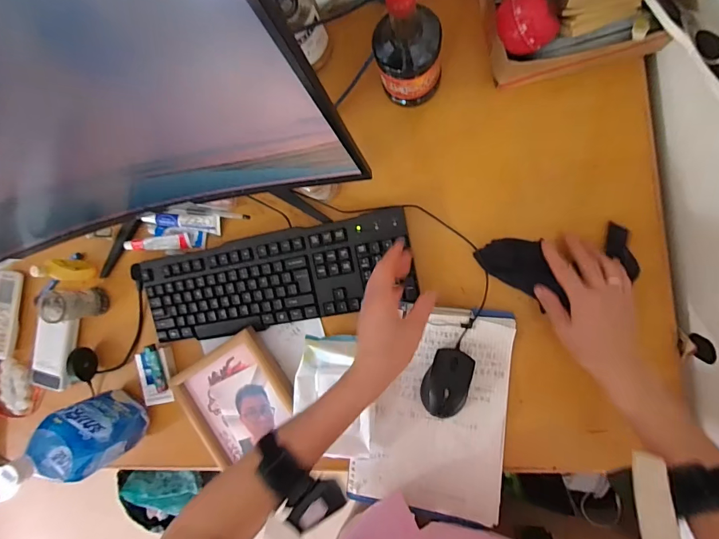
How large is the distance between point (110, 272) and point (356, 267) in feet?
1.524

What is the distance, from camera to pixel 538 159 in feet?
1.811

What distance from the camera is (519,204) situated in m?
0.562

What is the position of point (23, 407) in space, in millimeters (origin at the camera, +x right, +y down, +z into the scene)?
(-651, 267, 735)

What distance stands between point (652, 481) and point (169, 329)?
0.654m

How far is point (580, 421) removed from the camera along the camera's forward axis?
572 millimetres

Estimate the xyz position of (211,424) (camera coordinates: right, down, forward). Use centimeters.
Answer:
(-24.8, 25.9, 64.7)

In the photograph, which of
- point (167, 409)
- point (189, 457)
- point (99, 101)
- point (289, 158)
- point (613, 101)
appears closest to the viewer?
point (289, 158)

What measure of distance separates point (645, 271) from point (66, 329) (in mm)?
938

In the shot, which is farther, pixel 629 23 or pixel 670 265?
pixel 670 265

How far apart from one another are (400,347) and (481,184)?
28.5 cm

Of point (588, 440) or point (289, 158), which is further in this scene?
point (588, 440)

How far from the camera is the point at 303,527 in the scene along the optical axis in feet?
1.236

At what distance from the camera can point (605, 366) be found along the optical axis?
44.7 centimetres

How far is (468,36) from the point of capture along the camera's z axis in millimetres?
547

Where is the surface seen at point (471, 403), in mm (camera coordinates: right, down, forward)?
(161, 195, 578)

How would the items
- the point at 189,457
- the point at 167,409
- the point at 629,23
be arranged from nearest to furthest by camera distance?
the point at 629,23
the point at 167,409
the point at 189,457

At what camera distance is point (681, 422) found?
40.2 centimetres

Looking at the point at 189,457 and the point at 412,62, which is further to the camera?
the point at 189,457

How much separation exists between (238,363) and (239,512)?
293 mm

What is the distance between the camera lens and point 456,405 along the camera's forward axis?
0.557m

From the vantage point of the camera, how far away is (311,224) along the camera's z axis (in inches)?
23.73

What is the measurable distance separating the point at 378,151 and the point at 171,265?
0.383m
